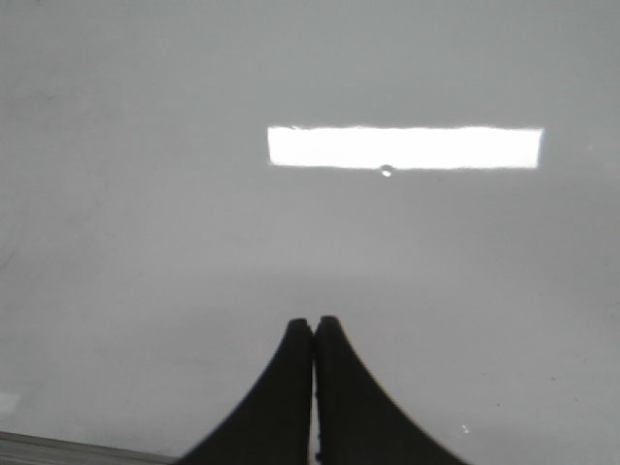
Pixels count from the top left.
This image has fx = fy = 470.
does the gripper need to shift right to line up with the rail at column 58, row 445 No
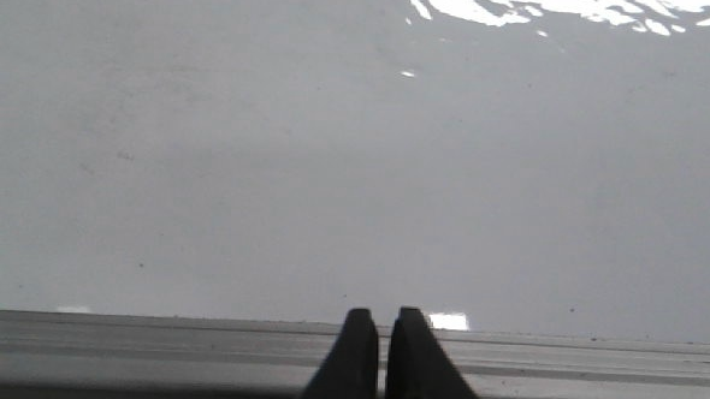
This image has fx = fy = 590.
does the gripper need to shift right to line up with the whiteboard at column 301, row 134 No
